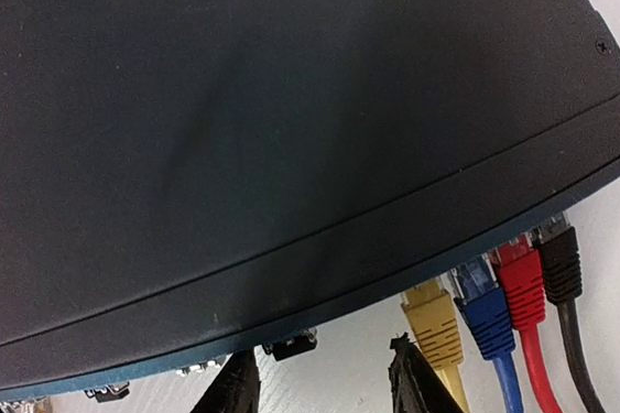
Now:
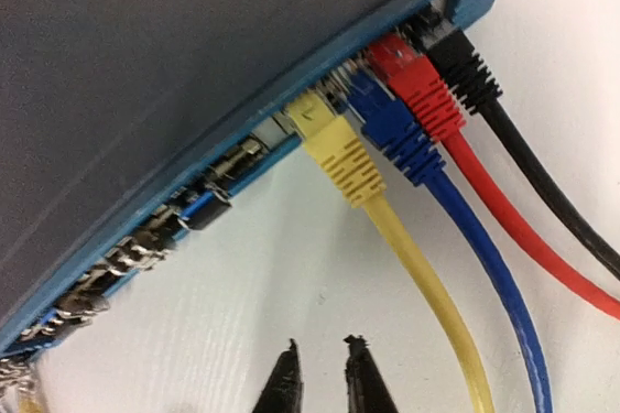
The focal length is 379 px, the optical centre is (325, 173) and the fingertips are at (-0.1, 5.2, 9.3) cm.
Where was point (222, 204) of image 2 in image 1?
[309, 343]
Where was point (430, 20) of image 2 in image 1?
[556, 219]
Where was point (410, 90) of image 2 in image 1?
[514, 284]
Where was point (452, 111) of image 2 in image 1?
[539, 308]
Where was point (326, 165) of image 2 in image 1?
[421, 335]
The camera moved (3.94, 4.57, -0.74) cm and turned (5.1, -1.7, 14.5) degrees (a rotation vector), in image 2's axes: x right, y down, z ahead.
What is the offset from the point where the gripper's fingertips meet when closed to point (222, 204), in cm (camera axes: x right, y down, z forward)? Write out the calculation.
In image 1: (309, 343)
Lens distortion: large, but it has little effect on this depth
With the camera's turn undone = (309, 343) rotated by (-5.1, 1.7, -14.5) degrees = (369, 382)
Parallax in y = 382 - 204 = 178 px
Pixels from centre = 382 - 173 = 209 px
Depth = (focal length · move down - pixels from centre · move ahead) / parallax = (379 · 4.57 - 209 · (-0.74)) / 178 = (1732.03 - (-154.66)) / 178 = 1886.69 / 178 = 10.6 cm
Right of the camera = (x - centre x) · depth / focal length = (222 - 325) · 10.6 / 379 = -2.9 cm
Down from the camera = (y - centre y) · depth / focal length = (204 - 173) · 10.6 / 379 = 0.9 cm
Offset = (right, down, depth) - fingertips = (-2.9, 0.9, 10.6) - (-0.1, 5.2, 9.3) = (-2.8, -4.3, 1.3) cm
Between the fingers? no
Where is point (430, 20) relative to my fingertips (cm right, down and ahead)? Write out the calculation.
In image 1: (556, 219)
Lens distortion: large, but it has little effect on this depth
With the camera's turn undone = (556, 219) rotated by (-5.1, 1.7, -14.5) degrees = (582, 192)
Parallax in y = 192 - 20 = 172 px
Pixels from centre = 192 - 173 = 19 px
Depth = (focal length · move down - pixels from centre · move ahead) / parallax = (379 · 4.57 - 19 · (-0.74)) / 172 = (1732.03 - (-14.06)) / 172 = 1746.09 / 172 = 10.2 cm
Right of the camera ≈ 3.0 cm
Down from the camera ≈ -4.4 cm
Offset = (right, down, depth) - fingertips = (3.0, -4.4, 10.2) - (-0.1, 5.2, 9.3) = (3.1, -9.6, 0.9) cm
Between the fingers? no
